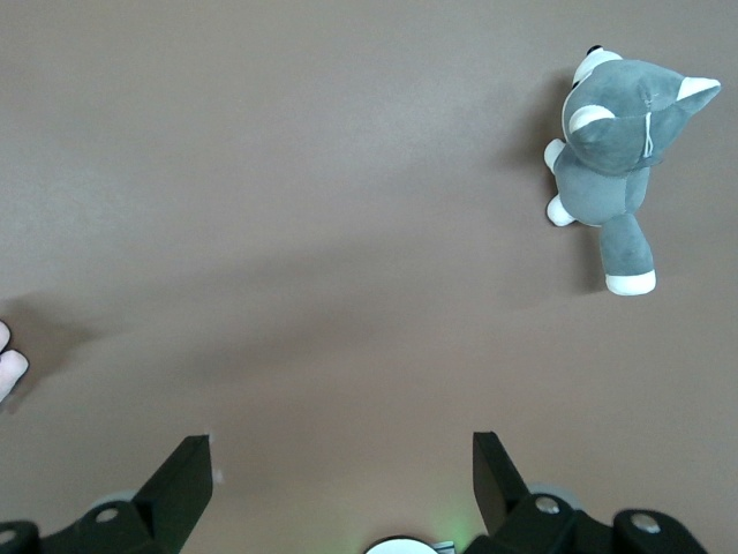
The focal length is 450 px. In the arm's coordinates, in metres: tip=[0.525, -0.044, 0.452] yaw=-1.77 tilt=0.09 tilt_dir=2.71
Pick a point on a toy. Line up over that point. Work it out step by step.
Toy: at (626, 110)
Where the gripper would land: (367, 255)
Gap right in the image ≈ 0.254 m
Gap up in the image ≈ 0.162 m
Image right, in the arm's axes = (cos(yaw), sin(yaw)) = (cos(-1.77), sin(-1.77)) = (-0.198, -0.980)
Image up, in the arm's axes = (-sin(yaw), cos(yaw)) = (0.980, -0.198)
Move = gap right · image right + gap up · image up = 0.254 · (-0.198, -0.980) + 0.162 · (0.980, -0.198) = (0.108, -0.281) m
Goal = tip + move = (0.525, -0.044) + (0.108, -0.281) = (0.633, -0.325) m
Length of the move = √(0.108² + (-0.281)²) = 0.301 m
Lined up to begin with (within 0.02 m)? 0.301 ≥ 0.02, so no
